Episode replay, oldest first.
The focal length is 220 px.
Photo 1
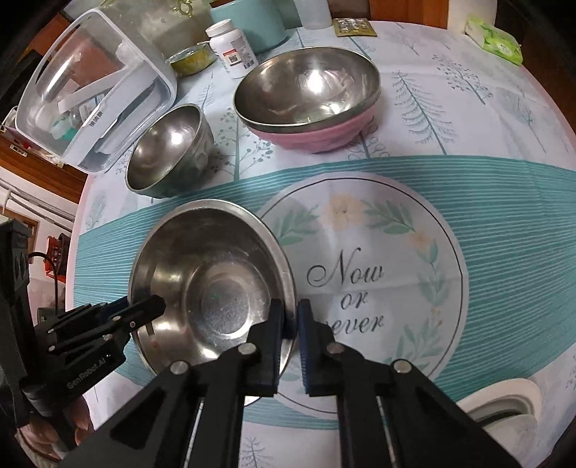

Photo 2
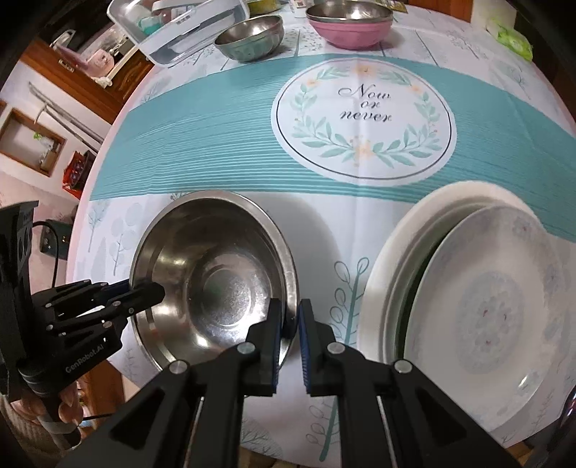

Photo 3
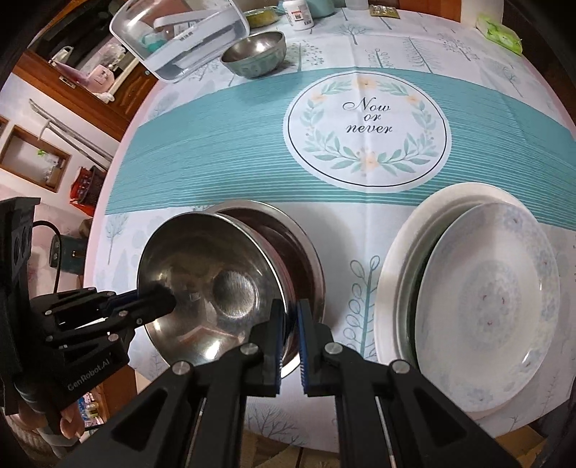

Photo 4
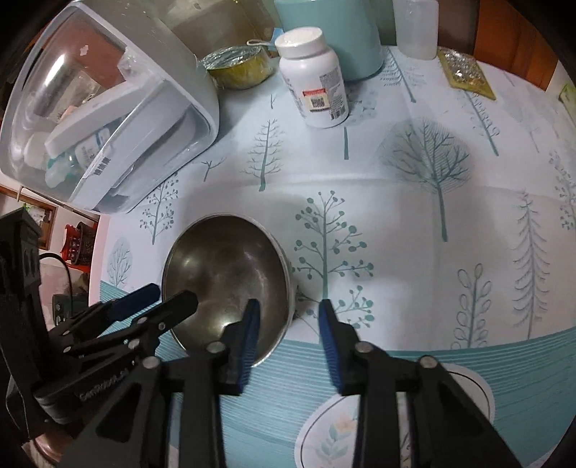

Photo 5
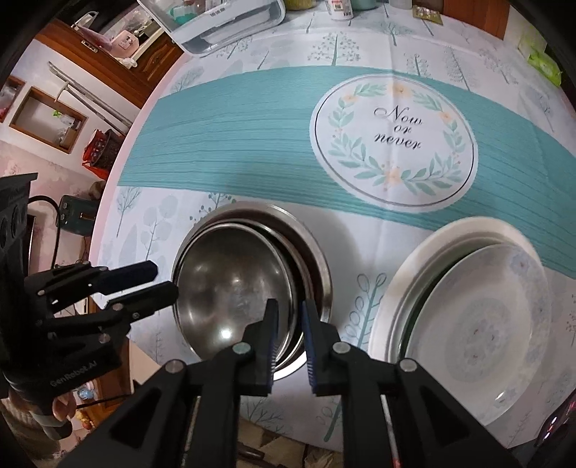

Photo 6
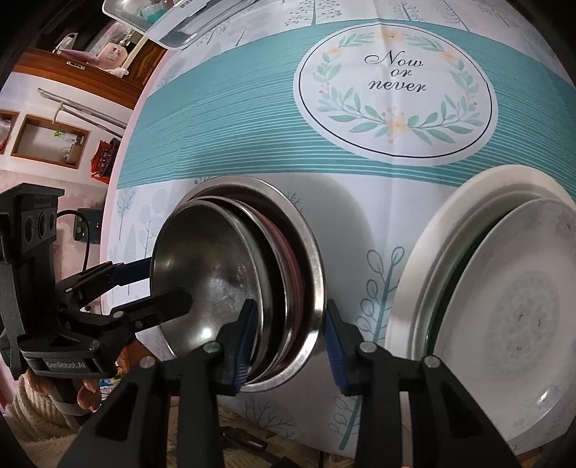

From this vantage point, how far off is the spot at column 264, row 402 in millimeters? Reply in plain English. 174 millimeters from the camera.
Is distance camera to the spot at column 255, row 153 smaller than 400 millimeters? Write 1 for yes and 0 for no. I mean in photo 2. 1
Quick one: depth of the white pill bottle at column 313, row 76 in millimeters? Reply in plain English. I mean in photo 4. Somewhere near 132 millimeters.
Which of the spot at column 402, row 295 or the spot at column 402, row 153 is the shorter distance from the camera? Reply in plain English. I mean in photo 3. The spot at column 402, row 295.
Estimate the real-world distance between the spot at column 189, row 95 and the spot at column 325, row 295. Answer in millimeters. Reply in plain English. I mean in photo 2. My estimate is 351 millimeters.
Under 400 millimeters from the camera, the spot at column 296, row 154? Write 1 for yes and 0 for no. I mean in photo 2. 1
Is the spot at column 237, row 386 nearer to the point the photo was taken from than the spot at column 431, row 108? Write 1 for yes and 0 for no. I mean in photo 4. 1
